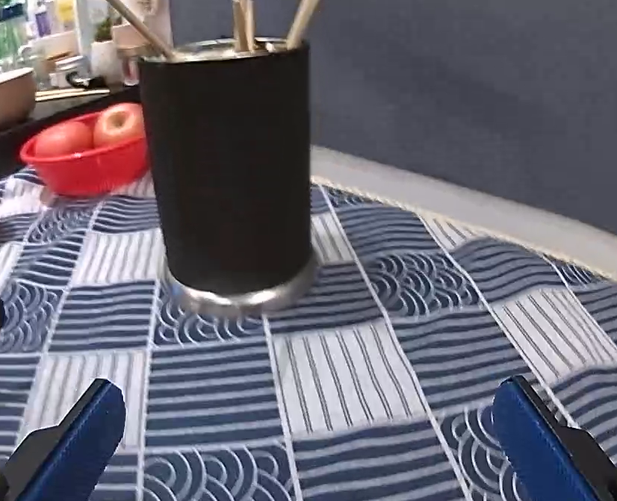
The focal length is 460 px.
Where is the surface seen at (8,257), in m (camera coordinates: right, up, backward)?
(-0.273, -0.006, -0.355)

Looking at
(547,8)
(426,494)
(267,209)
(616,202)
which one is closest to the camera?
(426,494)

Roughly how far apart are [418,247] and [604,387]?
183 mm

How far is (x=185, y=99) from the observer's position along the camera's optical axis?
231 millimetres

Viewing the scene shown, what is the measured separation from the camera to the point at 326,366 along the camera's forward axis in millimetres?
255

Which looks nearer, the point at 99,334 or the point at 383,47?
the point at 99,334

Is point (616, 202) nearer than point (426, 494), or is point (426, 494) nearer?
point (426, 494)

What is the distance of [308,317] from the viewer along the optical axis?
0.961 ft

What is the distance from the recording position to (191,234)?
0.28 meters

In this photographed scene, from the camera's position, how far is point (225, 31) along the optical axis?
0.56 metres

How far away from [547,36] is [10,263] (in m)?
0.50

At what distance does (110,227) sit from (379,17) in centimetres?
33.1

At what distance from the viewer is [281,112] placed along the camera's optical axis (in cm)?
24.9

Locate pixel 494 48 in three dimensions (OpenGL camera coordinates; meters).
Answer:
(0.165, 0.179, -0.356)

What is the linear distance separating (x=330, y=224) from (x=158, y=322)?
6.80 inches

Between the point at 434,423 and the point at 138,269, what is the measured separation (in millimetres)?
244

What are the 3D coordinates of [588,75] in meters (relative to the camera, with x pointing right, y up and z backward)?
(0.233, 0.147, -0.312)

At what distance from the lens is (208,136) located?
241mm

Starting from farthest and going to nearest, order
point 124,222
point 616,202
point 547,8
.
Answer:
1. point 124,222
2. point 616,202
3. point 547,8

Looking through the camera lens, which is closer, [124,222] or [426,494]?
[426,494]

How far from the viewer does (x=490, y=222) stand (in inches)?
15.46

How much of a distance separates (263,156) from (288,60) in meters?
0.06

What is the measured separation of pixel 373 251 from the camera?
35.6 centimetres
